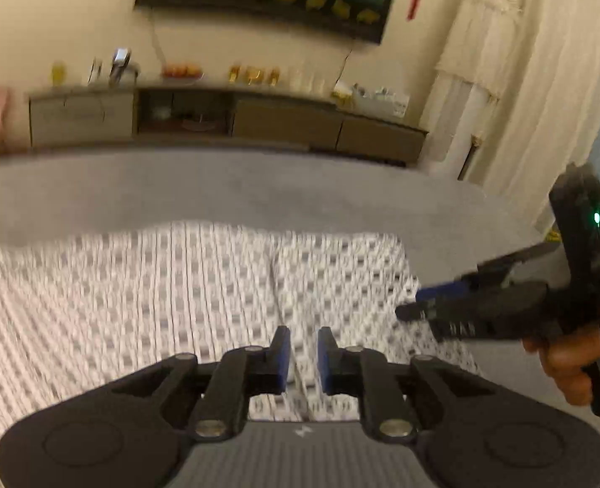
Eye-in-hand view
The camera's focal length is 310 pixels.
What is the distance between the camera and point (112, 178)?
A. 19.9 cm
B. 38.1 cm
B.
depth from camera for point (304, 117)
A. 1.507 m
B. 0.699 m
A.
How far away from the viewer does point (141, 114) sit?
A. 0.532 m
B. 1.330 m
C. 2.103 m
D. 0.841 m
B.
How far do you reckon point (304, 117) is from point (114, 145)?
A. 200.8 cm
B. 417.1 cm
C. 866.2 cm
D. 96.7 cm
D.
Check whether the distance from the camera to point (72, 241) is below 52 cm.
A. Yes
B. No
A.
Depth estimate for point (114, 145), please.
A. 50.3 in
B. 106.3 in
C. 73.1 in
A.
